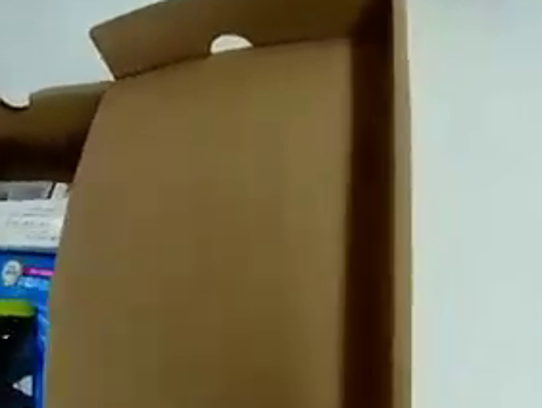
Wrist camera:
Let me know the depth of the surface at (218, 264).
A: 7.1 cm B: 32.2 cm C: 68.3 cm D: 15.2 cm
D
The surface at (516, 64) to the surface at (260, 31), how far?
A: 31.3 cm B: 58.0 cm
A
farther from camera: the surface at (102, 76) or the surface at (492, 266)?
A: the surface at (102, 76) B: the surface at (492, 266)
A
